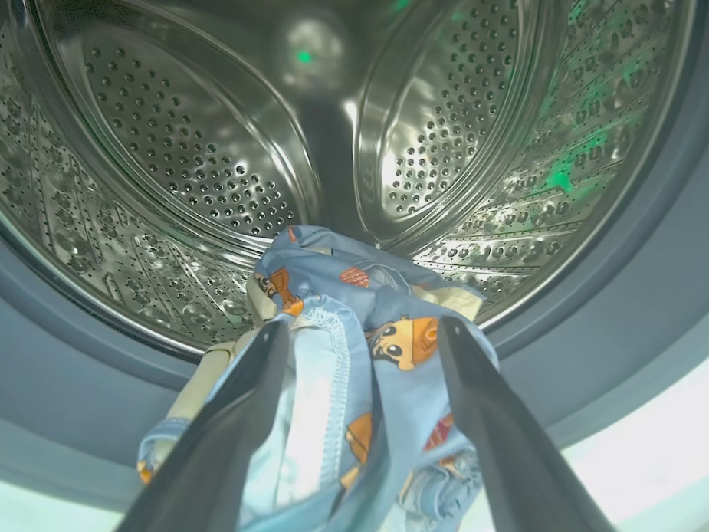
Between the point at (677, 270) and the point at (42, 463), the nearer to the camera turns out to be the point at (42, 463).
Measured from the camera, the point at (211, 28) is 324 millimetres away.
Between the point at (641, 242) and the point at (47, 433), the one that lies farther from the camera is the point at (641, 242).
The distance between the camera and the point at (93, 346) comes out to 163 millimetres.
